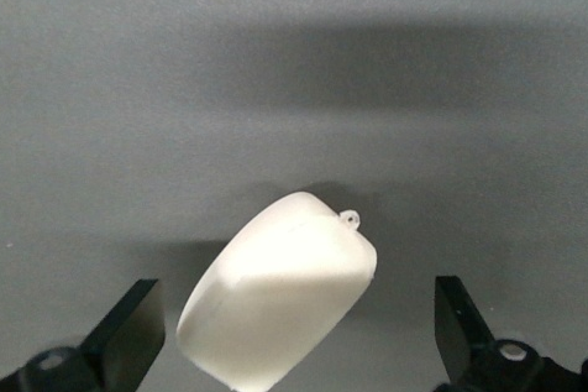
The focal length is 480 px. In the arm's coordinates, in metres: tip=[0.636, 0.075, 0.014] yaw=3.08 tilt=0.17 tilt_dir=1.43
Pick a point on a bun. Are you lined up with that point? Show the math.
Bun: at (284, 291)
Spot straight below the gripper: (301, 310)
Error right in the image ~ -0.003 m
Error up in the image ~ 0.020 m
Image right, in the arm's axes = (cos(yaw), sin(yaw)) = (cos(3.08), sin(3.08)) = (-0.998, 0.062)
Image up, in the arm's axes = (-sin(yaw), cos(yaw)) = (-0.062, -0.998)
Move = error right * image right + error up * image up = -0.003 * (-0.998, 0.062) + 0.020 * (-0.062, -0.998) = (0.002, -0.020) m
Target = tip + move = (0.636, 0.075) + (0.002, -0.020) = (0.638, 0.055) m
Length of the move = sqrt(0.002**2 + (-0.020)**2) = 0.02010 m
Lined up (within 0.02 m)? 0.02010 >= 0.02, so no
